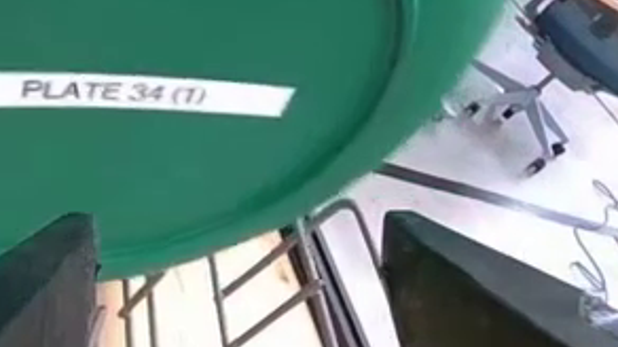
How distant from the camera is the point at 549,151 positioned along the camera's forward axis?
3380 millimetres

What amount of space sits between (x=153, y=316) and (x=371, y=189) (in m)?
2.01

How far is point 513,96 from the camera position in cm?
344.0

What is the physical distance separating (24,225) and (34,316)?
4.29 inches

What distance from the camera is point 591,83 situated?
3170 millimetres

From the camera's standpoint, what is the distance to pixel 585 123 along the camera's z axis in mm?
4086

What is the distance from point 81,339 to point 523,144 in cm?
353.5

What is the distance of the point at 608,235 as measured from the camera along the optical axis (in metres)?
3.27

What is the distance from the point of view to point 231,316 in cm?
40.2

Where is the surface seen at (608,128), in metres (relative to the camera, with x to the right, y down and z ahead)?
(1.645, -0.272, 4.247)

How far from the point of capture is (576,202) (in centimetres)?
334.7

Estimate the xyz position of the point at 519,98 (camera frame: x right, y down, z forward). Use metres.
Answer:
(0.953, -0.361, 3.432)

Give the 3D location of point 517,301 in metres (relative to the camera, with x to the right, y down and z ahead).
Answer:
(0.021, 0.013, 0.080)

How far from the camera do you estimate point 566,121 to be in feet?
12.79

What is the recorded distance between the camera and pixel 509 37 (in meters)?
3.63
